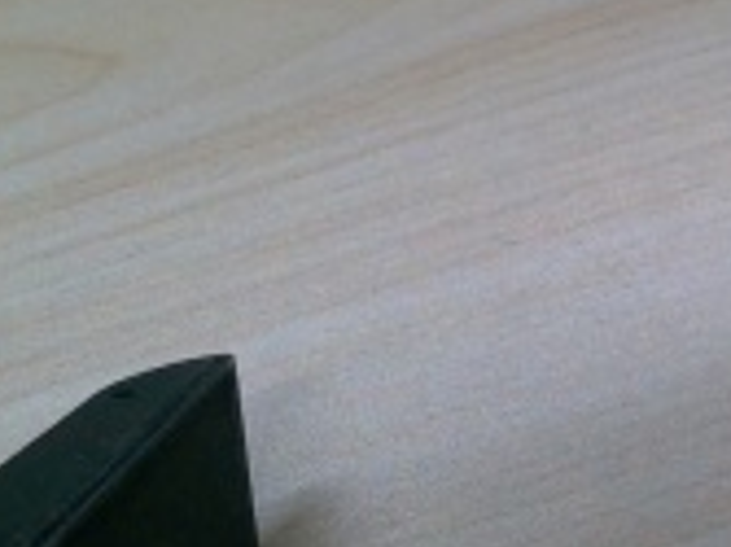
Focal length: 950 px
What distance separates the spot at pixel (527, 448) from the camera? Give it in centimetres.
11.2
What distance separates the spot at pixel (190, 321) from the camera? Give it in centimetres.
13.0
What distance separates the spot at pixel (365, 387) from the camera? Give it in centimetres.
12.1
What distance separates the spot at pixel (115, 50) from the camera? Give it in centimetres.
16.1
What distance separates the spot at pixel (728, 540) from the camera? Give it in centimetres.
10.0
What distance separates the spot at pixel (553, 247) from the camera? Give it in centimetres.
12.7
